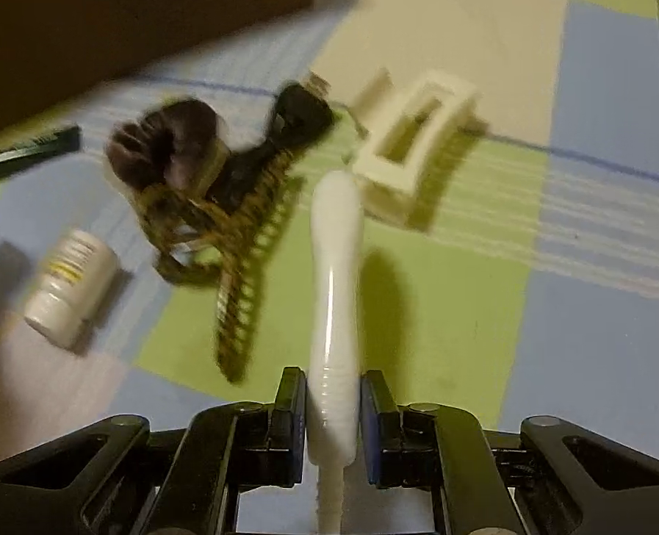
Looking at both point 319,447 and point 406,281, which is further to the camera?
point 406,281

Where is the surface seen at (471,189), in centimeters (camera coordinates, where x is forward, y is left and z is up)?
(26.1, -7.0, 3.8)

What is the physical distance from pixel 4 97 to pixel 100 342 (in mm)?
198

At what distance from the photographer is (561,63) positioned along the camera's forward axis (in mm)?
309

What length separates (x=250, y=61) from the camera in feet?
1.077

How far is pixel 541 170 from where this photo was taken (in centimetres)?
26.4

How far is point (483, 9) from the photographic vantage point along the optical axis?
343mm

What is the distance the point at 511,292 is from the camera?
22.9 cm

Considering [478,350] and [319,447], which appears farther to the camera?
[478,350]

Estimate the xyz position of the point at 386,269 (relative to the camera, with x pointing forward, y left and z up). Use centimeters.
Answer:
(24.0, -2.5, -0.1)

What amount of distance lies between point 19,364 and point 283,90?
0.193 metres

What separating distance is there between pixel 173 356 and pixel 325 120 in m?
0.145

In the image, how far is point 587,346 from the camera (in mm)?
212

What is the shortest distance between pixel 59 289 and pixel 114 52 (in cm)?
18.4

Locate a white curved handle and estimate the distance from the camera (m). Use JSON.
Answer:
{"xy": [336, 273], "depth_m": 0.146}

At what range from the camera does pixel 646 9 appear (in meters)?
0.342

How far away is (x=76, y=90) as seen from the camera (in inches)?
12.85

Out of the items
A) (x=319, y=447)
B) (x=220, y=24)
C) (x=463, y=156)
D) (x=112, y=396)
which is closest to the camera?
(x=319, y=447)
